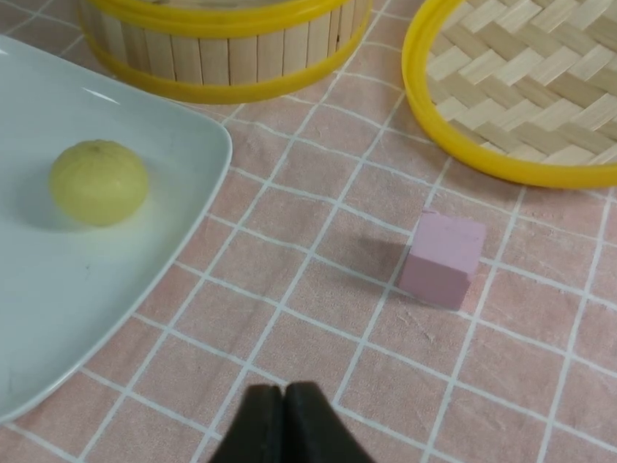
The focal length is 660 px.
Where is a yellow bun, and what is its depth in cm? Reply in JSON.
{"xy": [96, 171], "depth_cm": 36.3}
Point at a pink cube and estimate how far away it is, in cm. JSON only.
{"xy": [438, 272], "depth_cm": 34.1}
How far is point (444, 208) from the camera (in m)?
0.402
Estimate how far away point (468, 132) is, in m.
0.434
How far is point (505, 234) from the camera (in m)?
0.390
